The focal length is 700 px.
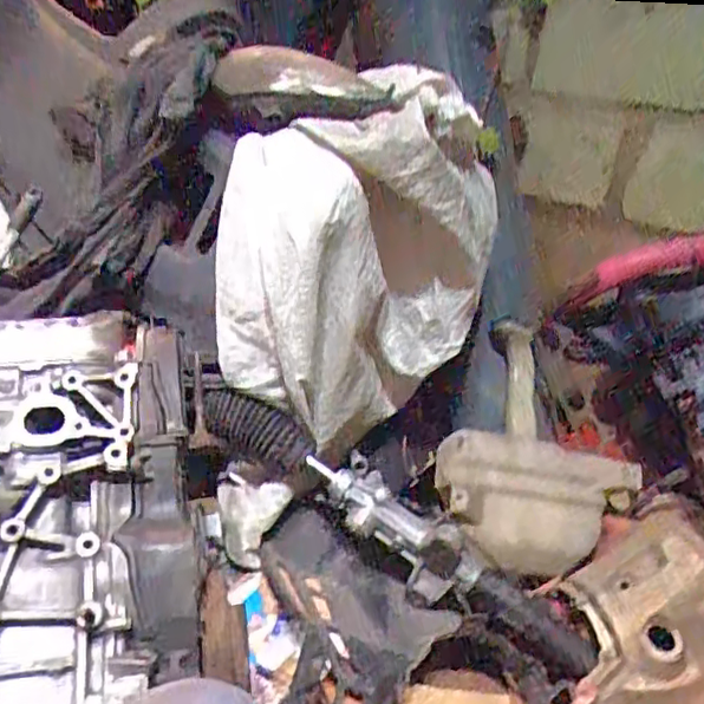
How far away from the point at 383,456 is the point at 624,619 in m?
0.396

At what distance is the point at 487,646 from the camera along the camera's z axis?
904 millimetres

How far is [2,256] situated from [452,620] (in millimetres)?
812

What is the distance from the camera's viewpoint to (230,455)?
1.021 m

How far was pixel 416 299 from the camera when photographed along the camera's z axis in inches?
38.93

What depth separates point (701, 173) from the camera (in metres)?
1.063

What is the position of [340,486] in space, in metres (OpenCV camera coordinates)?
(-0.016, 0.186, 0.970)

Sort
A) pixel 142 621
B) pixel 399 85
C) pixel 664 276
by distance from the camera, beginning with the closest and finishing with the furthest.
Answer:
pixel 142 621 < pixel 399 85 < pixel 664 276

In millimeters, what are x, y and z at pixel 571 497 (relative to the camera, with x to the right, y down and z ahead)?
(315, 210, 1004)

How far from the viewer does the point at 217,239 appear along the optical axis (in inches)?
33.24

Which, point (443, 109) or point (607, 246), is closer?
point (443, 109)

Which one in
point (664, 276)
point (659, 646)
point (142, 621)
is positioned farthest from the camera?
point (664, 276)

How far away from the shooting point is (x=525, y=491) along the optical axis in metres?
0.995

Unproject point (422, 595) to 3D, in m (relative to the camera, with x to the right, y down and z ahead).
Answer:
(0.094, 0.326, 0.932)

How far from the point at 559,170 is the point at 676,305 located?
0.274 metres

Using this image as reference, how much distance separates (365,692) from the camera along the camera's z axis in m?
0.845

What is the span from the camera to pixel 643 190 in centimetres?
105.8

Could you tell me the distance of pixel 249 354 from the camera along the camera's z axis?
933 millimetres

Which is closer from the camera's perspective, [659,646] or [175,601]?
[175,601]

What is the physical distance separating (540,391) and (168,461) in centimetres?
63.0

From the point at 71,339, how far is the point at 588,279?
734 mm

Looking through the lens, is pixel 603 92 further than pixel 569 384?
No

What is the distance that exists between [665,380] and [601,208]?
11.12 inches
